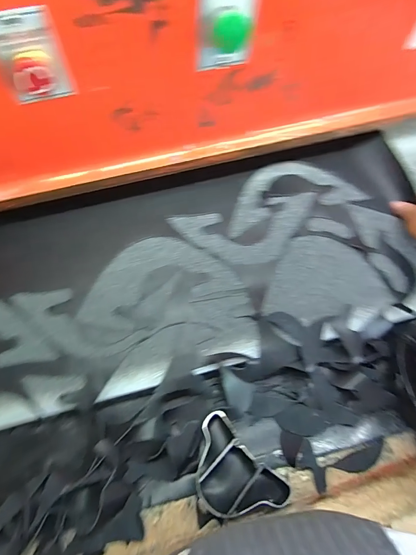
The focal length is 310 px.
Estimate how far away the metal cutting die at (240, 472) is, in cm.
41.2
